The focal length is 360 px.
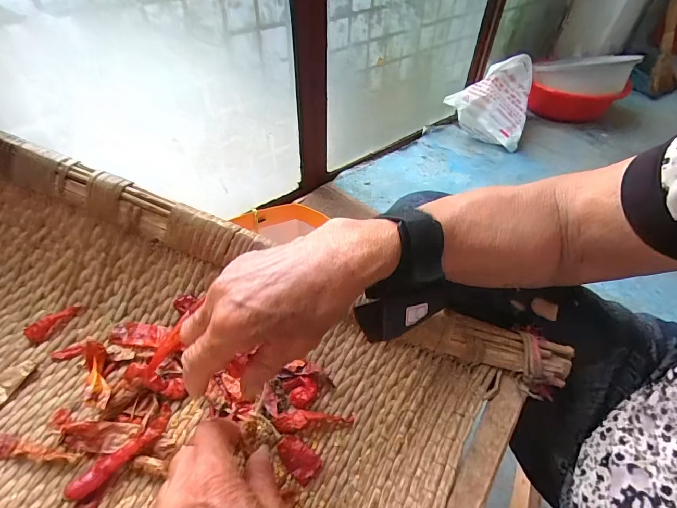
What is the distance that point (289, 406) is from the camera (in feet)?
0.995

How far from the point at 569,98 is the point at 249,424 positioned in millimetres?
1737

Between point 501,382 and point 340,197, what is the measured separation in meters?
0.933

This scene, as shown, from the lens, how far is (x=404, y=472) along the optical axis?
0.267 metres

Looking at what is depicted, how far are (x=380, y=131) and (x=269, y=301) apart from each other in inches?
59.32

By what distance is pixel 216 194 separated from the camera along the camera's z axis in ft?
3.220

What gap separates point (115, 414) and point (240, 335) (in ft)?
0.568

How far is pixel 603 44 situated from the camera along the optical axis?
4.791 feet

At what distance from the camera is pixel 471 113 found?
132.2 cm

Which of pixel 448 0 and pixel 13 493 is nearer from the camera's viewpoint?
pixel 13 493

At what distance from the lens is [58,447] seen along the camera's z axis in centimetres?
27.8

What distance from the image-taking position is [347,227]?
0.802 feet

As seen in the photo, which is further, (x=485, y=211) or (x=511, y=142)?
(x=511, y=142)

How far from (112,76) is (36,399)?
637 millimetres

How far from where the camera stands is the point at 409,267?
0.783ft

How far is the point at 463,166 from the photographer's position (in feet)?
4.365

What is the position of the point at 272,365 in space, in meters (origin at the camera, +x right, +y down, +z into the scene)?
(-0.043, 0.071, 0.234)

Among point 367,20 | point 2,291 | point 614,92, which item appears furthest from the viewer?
point 614,92

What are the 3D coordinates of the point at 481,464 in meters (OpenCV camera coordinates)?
(0.104, 0.153, 0.265)

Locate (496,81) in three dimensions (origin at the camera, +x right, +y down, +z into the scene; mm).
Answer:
(574, -625, 1323)

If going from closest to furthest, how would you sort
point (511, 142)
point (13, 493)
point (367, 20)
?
point (13, 493)
point (367, 20)
point (511, 142)

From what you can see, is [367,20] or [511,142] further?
[511,142]

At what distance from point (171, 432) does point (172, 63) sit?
75.3 centimetres
